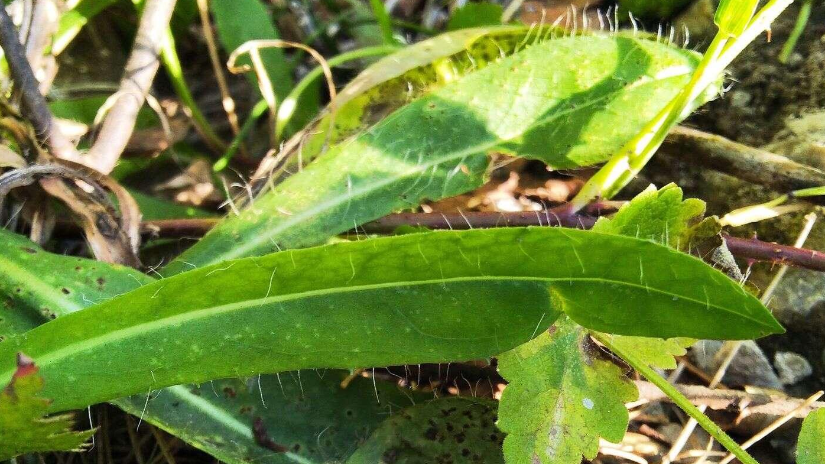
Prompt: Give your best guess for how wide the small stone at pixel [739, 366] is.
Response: 0.8 centimeters.

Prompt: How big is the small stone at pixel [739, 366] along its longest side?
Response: 1.7 centimeters.

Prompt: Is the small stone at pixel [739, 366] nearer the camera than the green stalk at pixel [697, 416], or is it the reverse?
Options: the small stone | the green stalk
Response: the green stalk

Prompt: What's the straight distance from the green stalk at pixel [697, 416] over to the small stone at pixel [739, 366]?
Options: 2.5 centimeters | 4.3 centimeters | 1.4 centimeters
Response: 4.3 centimeters

